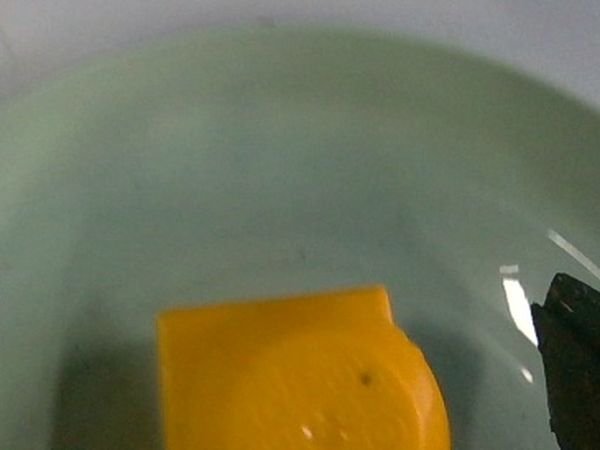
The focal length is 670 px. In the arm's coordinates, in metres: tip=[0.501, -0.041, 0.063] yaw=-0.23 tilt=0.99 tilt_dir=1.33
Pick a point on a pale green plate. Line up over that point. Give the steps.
Pale green plate: pixel (257, 161)
Where the gripper would land: (269, 315)
Offset right in the image ≈ 0.001 m
Offset up in the image ≈ 0.034 m
Image right, in the arm's axes = (cos(yaw), sin(yaw)) = (cos(-0.23), sin(-0.23)) = (0.974, -0.228)
Image up, in the arm's axes = (-sin(yaw), cos(yaw)) = (0.228, 0.974)
Move = offset right * image right + offset up * image up = 0.001 * (0.974, -0.228) + 0.034 * (0.228, 0.974) = (0.009, 0.033) m
Goal = tip + move = (0.501, -0.041) + (0.009, 0.033) = (0.510, -0.008) m
Distance to move = sqrt(0.009^2 + 0.033^2) = 0.034 m
Lined up already (within 0.02 m)? 0.034 >= 0.02, so no
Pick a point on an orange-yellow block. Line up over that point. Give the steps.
Orange-yellow block: pixel (308, 421)
Where the gripper would land: (269, 315)
Offset right in the image ≈ 0.002 m
Offset up in the image ≈ -0.017 m
Image right, in the arm's axes = (cos(yaw), sin(yaw)) = (cos(-0.23), sin(-0.23)) = (0.974, -0.228)
Image up, in the arm's axes = (-sin(yaw), cos(yaw)) = (0.228, 0.974)
Move = offset right * image right + offset up * image up = 0.002 * (0.974, -0.228) + (-0.017) * (0.228, 0.974) = (-0.002, -0.017) m
Goal = tip + move = (0.501, -0.041) + (-0.002, -0.017) = (0.499, -0.058) m
Distance to move = sqrt((-0.002)^2 + (-0.017)^2) = 0.017 m
Lined up already (within 0.02 m)? 0.017 < 0.02, so yes
